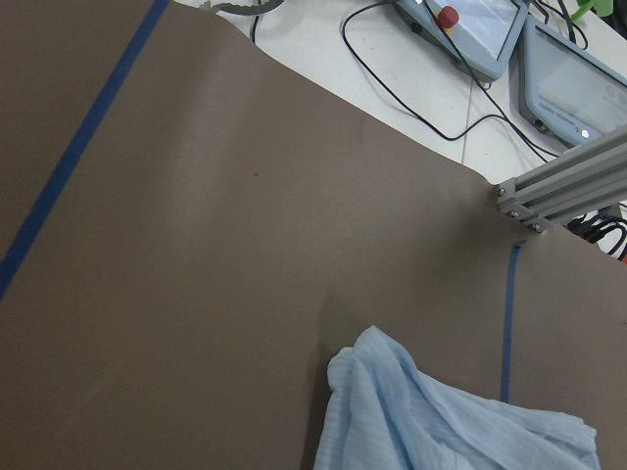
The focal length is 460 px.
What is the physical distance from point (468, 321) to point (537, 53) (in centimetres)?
57.1

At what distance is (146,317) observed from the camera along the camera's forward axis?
0.961 ft

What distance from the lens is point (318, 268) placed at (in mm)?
362

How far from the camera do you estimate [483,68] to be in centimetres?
68.0

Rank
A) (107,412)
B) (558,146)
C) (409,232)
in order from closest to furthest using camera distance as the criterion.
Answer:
(107,412) → (409,232) → (558,146)

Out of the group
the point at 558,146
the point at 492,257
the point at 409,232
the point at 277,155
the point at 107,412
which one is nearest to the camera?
the point at 107,412

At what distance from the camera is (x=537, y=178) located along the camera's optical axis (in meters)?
0.446

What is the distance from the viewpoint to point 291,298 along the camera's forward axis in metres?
0.344

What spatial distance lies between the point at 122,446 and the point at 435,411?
0.234m

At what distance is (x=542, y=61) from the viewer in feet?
2.509

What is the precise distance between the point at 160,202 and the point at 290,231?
100 millimetres

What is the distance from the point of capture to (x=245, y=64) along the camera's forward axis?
38.9 centimetres

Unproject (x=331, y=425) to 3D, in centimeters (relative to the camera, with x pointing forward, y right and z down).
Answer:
(32.4, 1.2, 13.4)

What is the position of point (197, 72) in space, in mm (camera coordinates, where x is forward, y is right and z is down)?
(365, -93, -132)

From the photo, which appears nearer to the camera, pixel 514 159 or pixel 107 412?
pixel 107 412

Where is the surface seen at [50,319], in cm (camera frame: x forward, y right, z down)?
(26.9, -15.6, 4.9)

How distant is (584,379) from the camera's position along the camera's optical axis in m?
0.466

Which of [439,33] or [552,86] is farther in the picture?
[552,86]

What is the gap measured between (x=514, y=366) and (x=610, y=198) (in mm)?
177

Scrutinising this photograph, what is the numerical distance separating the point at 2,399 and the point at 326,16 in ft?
1.817

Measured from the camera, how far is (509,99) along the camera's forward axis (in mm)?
737

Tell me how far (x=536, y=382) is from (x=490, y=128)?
1.317ft

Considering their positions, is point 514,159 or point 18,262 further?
point 514,159
